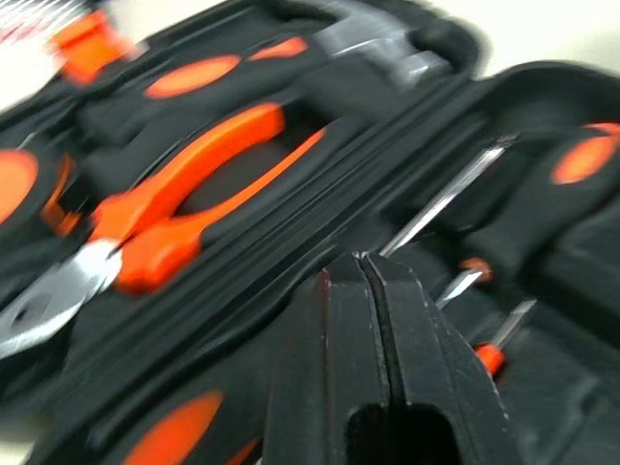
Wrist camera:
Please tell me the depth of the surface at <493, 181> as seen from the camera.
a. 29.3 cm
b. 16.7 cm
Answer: b
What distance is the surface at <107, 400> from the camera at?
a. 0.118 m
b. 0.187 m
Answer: a
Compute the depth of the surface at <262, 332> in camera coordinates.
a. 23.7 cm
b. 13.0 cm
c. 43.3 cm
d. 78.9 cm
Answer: b
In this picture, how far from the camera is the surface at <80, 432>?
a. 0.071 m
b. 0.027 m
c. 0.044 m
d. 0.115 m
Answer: d
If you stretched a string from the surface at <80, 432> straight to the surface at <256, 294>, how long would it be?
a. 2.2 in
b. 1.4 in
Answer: a
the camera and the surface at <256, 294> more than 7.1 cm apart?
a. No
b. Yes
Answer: b
